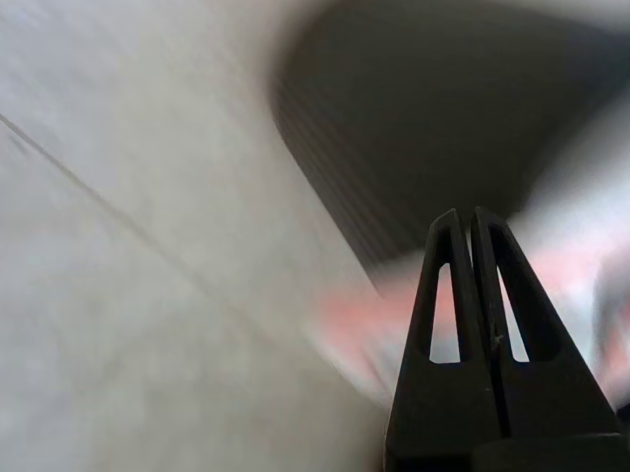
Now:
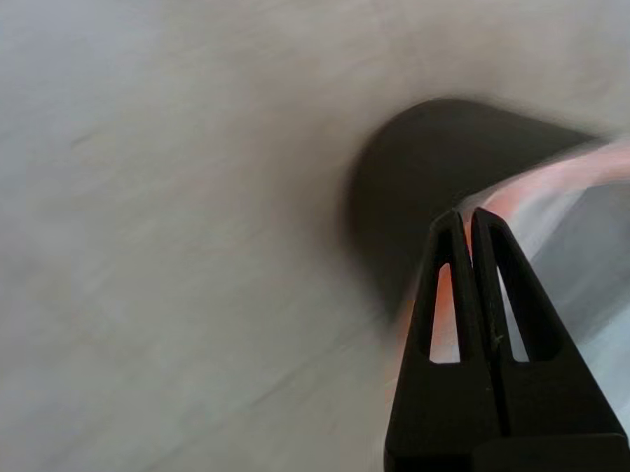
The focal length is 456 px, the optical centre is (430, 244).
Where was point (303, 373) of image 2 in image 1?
[305, 246]
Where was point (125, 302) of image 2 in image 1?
[130, 173]
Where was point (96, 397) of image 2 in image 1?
[120, 260]
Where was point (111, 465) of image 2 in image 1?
[144, 319]
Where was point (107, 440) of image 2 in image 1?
[136, 298]
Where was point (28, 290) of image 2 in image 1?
[42, 160]
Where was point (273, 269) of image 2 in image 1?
[265, 145]
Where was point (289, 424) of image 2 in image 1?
[297, 292]
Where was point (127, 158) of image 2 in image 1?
[108, 29]
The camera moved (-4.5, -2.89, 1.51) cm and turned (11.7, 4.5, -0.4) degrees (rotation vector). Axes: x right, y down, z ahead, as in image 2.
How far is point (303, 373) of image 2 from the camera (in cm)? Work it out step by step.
Same point in image 1: (305, 246)
Lens distortion: small
With the camera's turn undone = (305, 246) rotated by (-11.7, -4.5, 0.4) degrees = (262, 341)
Disparity in x = 262 - 303 = -41 px
Pixels from centre = 262 - 430 = -168 px
Depth = (focal length × move right - pixels from centre × move ahead) / disparity = (456 × (-4.5) - (-168) × 1.51) / (-41) = (-2052 - (-253.68)) / (-41) = -1798.32 / (-41) = 43.9 cm
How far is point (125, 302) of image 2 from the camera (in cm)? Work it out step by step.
Same point in image 1: (130, 173)
Lens distortion: small
With the camera's turn undone = (130, 173) rotated by (-11.7, -4.5, 0.4) degrees = (80, 263)
Disparity in x = 80 - 125 = -45 px
Pixels from centre = 80 - 430 = -350 px
Depth = (focal length × move right - pixels from centre × move ahead) / disparity = (456 × (-4.5) - (-350) × 1.51) / (-45) = (-2052 - (-528.5)) / (-45) = -1523.5 / (-45) = 33.9 cm
